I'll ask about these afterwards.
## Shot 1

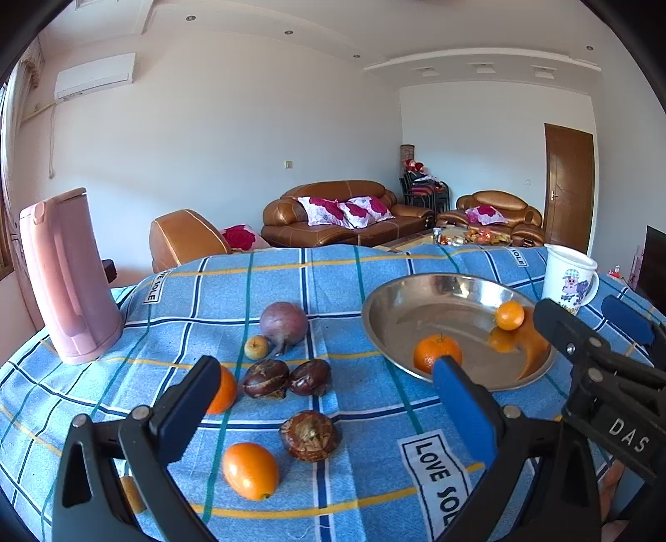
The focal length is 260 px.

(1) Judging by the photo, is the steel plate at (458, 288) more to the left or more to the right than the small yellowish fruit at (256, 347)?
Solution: right
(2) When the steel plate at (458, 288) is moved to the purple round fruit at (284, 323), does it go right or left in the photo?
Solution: left
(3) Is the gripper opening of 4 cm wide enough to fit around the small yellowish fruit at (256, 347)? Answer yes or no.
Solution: yes
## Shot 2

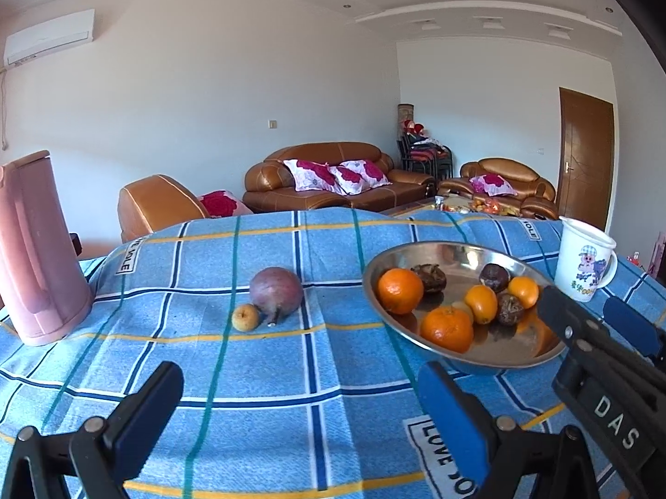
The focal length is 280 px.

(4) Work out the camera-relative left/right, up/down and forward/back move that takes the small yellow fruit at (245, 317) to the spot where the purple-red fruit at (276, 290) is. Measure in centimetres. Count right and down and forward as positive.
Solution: (+2.9, -2.5, +0.4)
